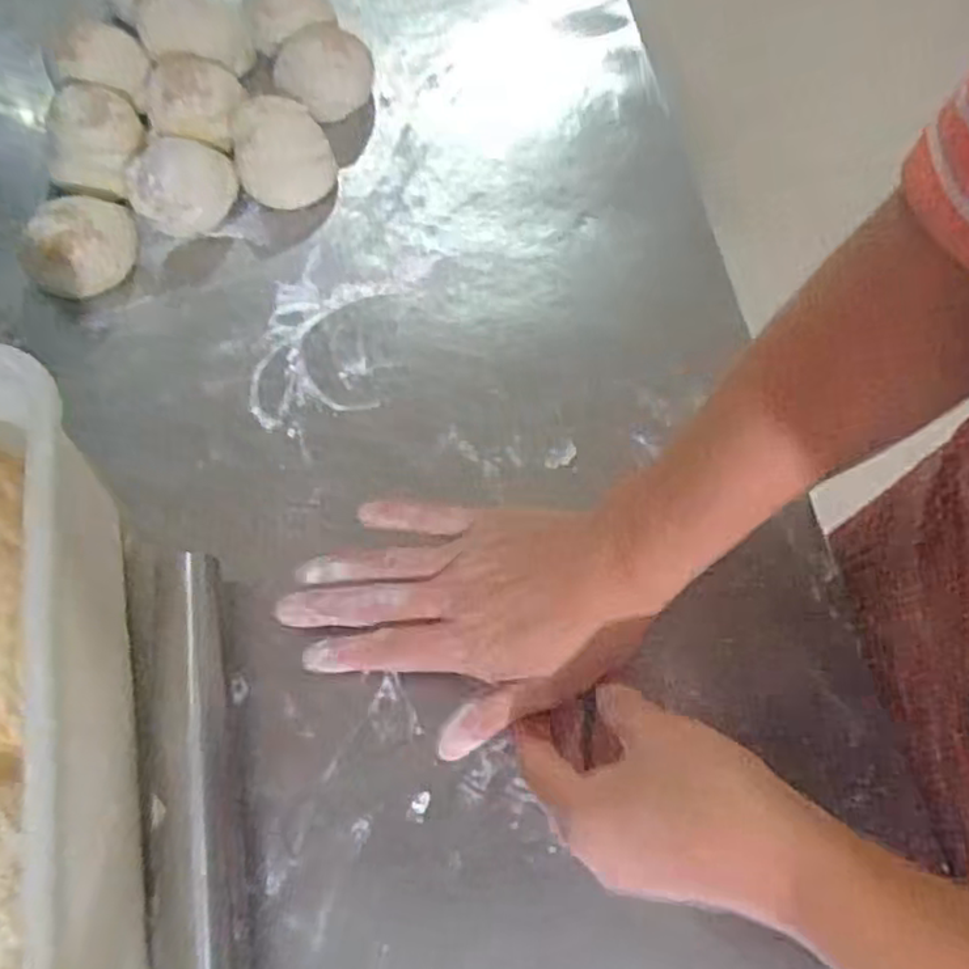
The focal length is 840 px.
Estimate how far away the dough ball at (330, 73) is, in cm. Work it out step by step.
Opposite edges: (272, 70), (374, 70)
Physical span ~ 6.8 cm
Span in pixels = 374 - 272 = 102 px
Depth = focal length * physical span / span in pixels = 840 * 6.8 / 102 = 56.0 cm
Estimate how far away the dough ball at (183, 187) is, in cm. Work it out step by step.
Opposite edges: (126, 187), (239, 187)
Physical span ~ 7.0 cm
Span in pixels = 239 - 126 = 113 px
Depth = focal length * physical span / span in pixels = 840 * 7.0 / 113 = 52.0 cm
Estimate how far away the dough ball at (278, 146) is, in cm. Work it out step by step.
Opposite edges: (284, 96), (284, 211)
Physical span ~ 7.2 cm
Span in pixels = 211 - 96 = 115 px
Depth = focal length * physical span / span in pixels = 840 * 7.2 / 115 = 52.6 cm
